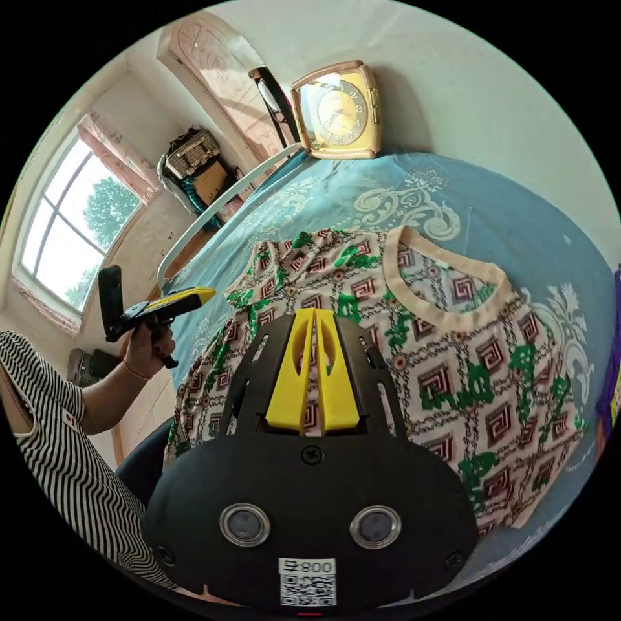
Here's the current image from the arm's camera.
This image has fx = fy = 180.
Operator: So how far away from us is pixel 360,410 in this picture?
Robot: roughly 62 mm
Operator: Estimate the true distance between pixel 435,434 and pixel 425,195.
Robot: roughly 439 mm
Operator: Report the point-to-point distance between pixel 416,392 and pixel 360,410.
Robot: roughly 172 mm
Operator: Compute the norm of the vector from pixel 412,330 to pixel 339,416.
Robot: roughly 199 mm
